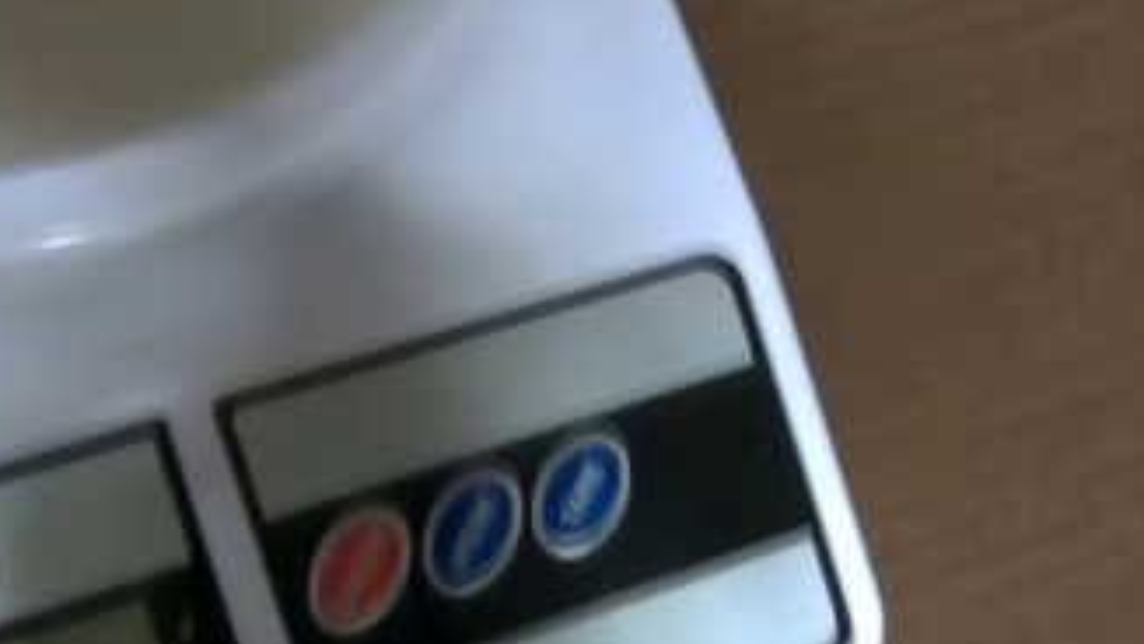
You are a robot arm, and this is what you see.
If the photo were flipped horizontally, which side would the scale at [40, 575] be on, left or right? right
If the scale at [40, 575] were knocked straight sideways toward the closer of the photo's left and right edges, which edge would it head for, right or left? left
